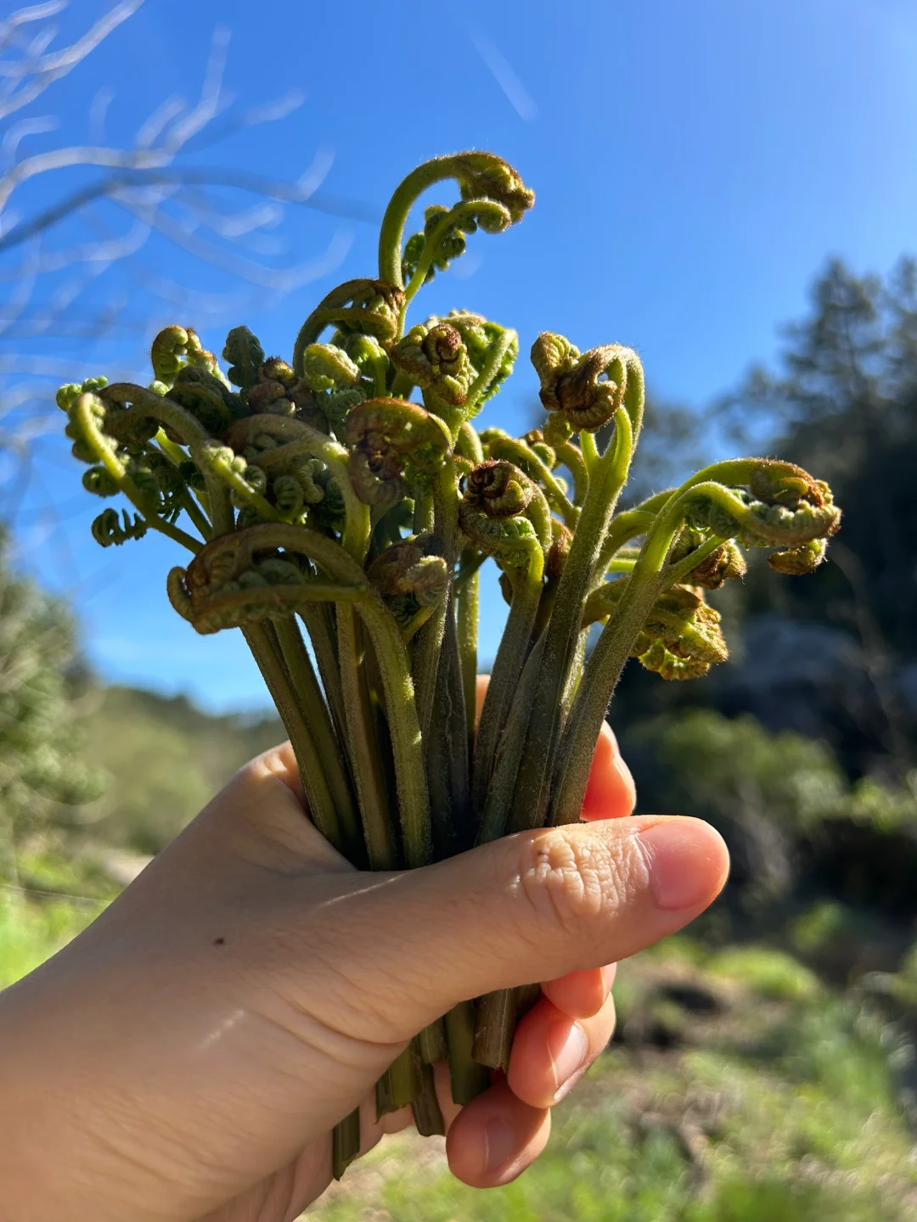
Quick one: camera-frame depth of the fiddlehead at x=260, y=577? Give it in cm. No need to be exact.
Close to 19 centimeters.
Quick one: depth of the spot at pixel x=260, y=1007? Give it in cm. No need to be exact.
Close to 22 centimeters.
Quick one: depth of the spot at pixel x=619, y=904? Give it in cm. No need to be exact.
Close to 23 centimeters.
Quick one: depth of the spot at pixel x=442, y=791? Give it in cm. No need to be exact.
Close to 24 centimeters.
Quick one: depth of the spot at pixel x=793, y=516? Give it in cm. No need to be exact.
Close to 20 centimeters.
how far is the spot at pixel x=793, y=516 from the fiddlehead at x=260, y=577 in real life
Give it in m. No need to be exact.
They're about 0.09 meters apart.
